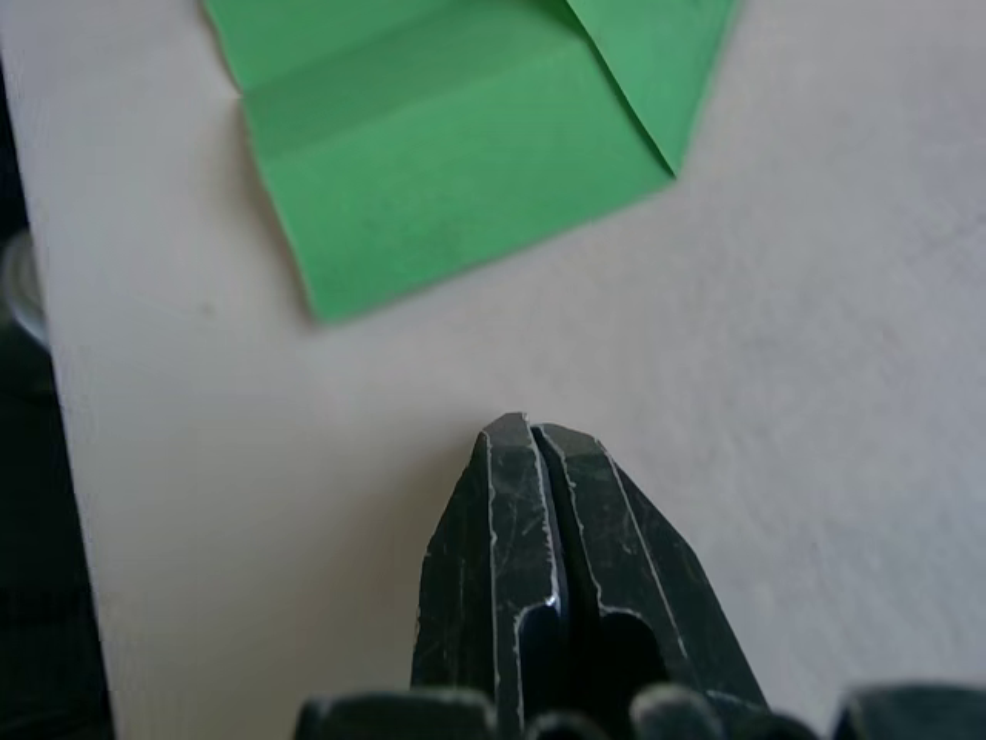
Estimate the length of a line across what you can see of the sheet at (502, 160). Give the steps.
True size ≈ 8.8 cm
Opposite edges: (256, 160), (681, 160)
Size in pixels = 681 - 256 = 425 px
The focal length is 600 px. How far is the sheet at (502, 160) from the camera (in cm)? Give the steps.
Distance = focal length × true size / size in pixels = 600 × 8.8 / 425 = 12.4 cm
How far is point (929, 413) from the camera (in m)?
0.10
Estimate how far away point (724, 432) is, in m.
0.10
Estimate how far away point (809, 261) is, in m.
0.11
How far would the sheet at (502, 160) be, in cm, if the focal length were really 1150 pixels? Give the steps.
Distance = focal length × true size / size in pixels = 1150 × 8.8 / 425 = 23.8 cm
